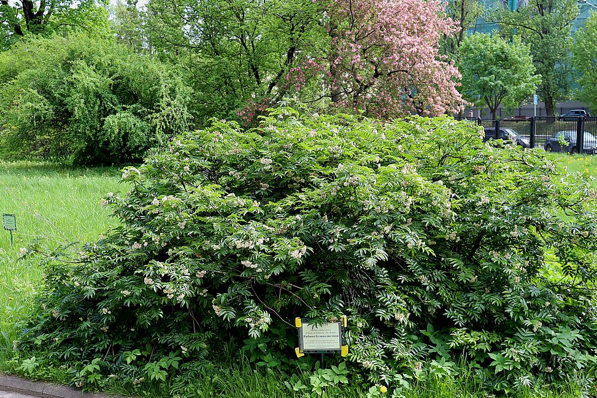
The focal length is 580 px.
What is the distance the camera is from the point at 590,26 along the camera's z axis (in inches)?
1474

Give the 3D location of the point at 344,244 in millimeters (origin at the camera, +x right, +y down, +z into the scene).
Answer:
(331, 331, 4155)

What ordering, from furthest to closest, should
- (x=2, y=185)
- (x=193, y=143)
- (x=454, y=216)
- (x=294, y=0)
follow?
(x=294, y=0) > (x=2, y=185) > (x=193, y=143) > (x=454, y=216)

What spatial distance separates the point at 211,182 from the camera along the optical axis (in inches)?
207

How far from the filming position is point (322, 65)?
57.7 ft

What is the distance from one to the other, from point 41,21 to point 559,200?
3359cm

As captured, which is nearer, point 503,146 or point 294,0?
point 503,146

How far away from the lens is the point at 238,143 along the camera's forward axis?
17.5 ft

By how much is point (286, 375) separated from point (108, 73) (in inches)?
630

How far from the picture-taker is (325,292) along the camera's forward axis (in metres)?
4.34

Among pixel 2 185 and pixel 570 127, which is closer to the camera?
pixel 2 185

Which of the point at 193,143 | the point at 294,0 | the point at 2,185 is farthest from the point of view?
the point at 294,0

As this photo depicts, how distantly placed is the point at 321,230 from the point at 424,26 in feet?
49.4

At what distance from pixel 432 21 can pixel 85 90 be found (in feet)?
34.9

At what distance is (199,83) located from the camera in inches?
770

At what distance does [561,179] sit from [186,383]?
3.40 meters

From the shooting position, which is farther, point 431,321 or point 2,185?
point 2,185

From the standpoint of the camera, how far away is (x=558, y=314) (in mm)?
4400

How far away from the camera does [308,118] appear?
5.91 m

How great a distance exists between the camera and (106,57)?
18434 millimetres

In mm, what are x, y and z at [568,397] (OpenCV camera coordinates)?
(1842, 1357, 3861)

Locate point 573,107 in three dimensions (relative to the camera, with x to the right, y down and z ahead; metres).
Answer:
(27.14, -9.07, 56.35)

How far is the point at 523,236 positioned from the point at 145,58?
1656cm
